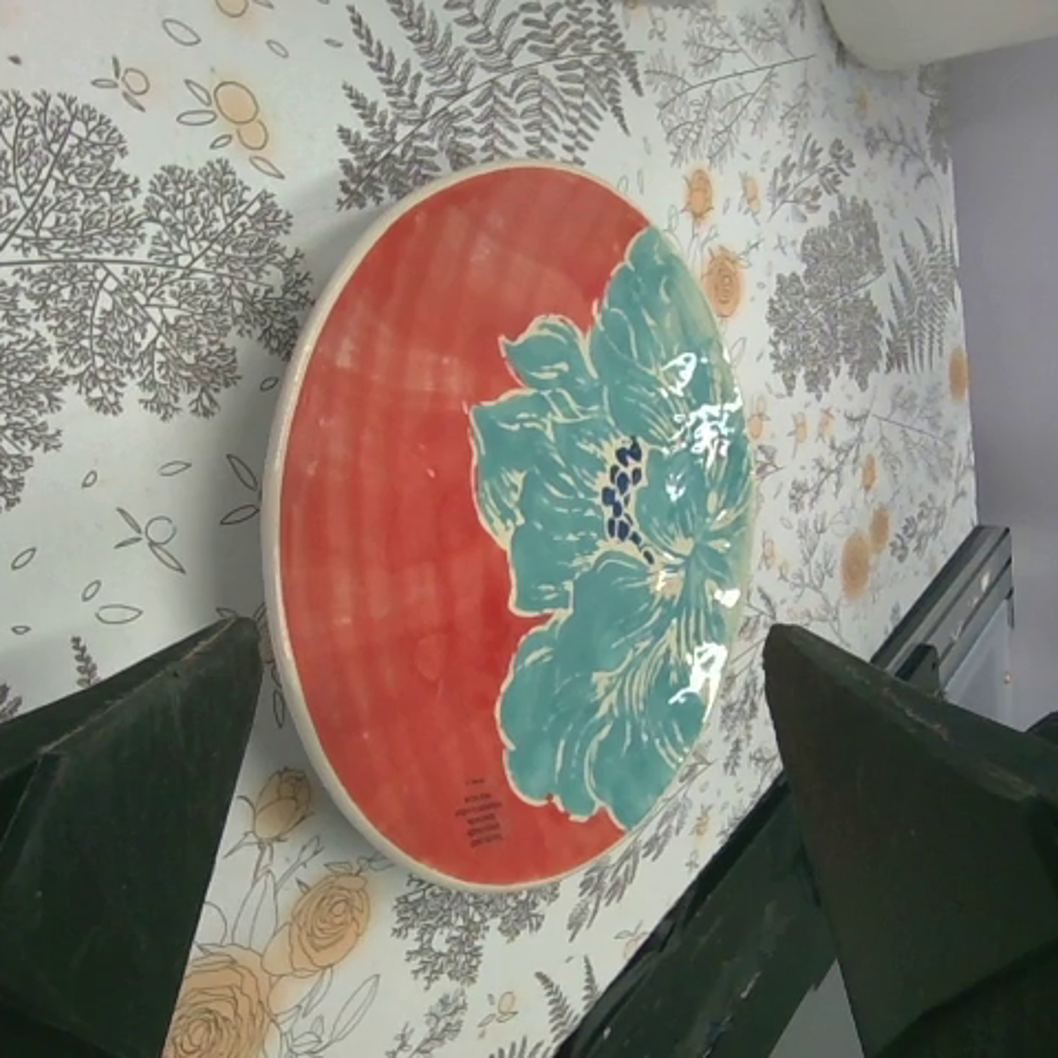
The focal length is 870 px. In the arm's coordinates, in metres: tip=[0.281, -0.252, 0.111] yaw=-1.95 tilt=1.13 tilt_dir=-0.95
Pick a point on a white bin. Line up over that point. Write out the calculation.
White bin: at (920, 38)
Spot straight below the gripper: (292, 614)
Gap right in the image: about 0.339 m
Gap up in the image: about 0.262 m
Image right, in the arm's axes = (cos(yaw), sin(yaw)) = (cos(-1.95), sin(-1.95)) = (-0.370, -0.929)
Image up, in the arm's axes = (-sin(yaw), cos(yaw)) = (0.929, -0.370)
Move = gap right * image right + gap up * image up = 0.339 * (-0.370, -0.929) + 0.262 * (0.929, -0.370) = (0.118, -0.412) m
New position = tip + move = (0.281, -0.252) + (0.118, -0.412) = (0.399, -0.664) m
Length of the move = sqrt(0.118^2 + (-0.412)^2) = 0.429 m
Already lined up (within 0.02 m)? 0.429 >= 0.02, so no
